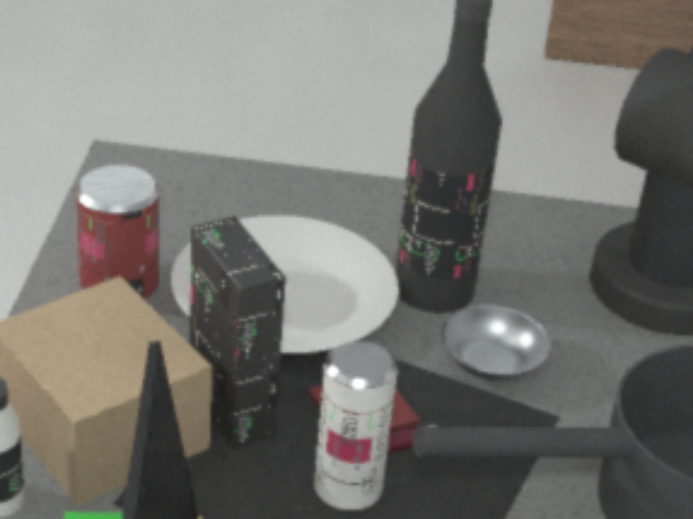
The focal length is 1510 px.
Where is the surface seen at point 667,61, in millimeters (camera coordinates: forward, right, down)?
(1328, 275, -170)

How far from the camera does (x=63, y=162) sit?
2669 millimetres

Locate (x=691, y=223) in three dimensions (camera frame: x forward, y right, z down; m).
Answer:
(1.356, 0.302, -0.031)

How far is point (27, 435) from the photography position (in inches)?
47.28

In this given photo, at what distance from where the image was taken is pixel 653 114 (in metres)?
1.314

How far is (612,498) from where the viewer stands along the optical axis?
118.3 centimetres

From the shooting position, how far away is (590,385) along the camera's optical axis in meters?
1.330

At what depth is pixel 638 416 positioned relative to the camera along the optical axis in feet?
4.109

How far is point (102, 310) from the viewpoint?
121.8 centimetres

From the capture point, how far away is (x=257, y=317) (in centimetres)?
115.4

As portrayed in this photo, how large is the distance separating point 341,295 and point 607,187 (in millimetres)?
1424

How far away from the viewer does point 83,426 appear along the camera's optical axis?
111.6 centimetres

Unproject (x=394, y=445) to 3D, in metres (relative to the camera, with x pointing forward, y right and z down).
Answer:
(1.230, 0.039, 0.151)
